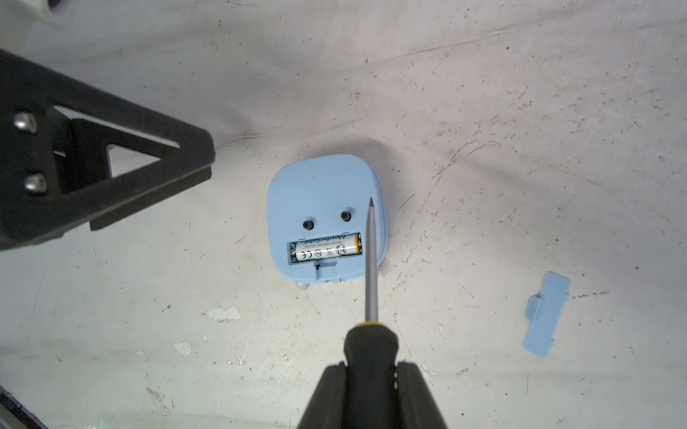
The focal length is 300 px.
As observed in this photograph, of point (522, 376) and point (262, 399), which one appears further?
point (262, 399)

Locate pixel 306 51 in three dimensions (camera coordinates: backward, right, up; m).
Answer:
(-0.297, -0.035, 0.150)

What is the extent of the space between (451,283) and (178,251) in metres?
0.25

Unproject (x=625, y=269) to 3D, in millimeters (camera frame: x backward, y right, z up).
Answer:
(-205, 209, -38)

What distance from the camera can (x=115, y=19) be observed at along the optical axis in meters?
0.37

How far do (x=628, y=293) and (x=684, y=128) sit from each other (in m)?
0.13

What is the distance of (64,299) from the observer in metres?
0.33

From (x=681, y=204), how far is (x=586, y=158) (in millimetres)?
70

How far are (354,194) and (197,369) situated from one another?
20.7 centimetres

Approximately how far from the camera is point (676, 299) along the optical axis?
0.20 metres

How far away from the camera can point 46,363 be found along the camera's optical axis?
1.066 ft

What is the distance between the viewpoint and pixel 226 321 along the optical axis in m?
0.28

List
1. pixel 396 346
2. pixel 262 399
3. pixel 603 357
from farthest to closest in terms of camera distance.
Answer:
pixel 262 399
pixel 603 357
pixel 396 346

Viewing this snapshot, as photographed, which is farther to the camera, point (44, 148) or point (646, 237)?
point (646, 237)

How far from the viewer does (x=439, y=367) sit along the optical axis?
0.754 ft

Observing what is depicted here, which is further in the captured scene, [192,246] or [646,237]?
[192,246]

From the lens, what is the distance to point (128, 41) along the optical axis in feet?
1.17

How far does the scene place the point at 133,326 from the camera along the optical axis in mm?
305

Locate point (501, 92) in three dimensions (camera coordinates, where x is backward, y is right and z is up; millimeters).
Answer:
(-244, 135, 97)

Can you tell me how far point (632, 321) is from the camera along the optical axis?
20.0cm

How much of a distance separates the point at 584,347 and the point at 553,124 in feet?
0.53

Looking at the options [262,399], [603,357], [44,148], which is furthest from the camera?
[262,399]

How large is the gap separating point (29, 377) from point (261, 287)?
26.0 centimetres
